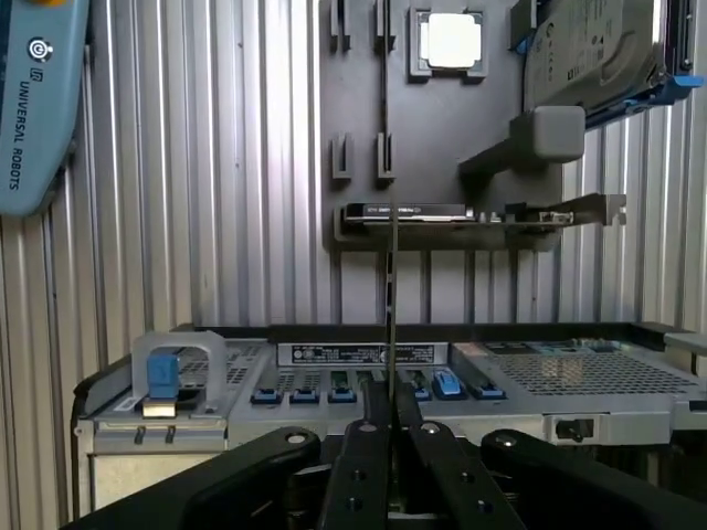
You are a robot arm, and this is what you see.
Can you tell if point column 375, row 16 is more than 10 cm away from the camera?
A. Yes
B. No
A

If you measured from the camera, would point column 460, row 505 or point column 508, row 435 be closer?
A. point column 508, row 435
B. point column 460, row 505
B

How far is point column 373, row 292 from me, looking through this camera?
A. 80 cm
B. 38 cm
B

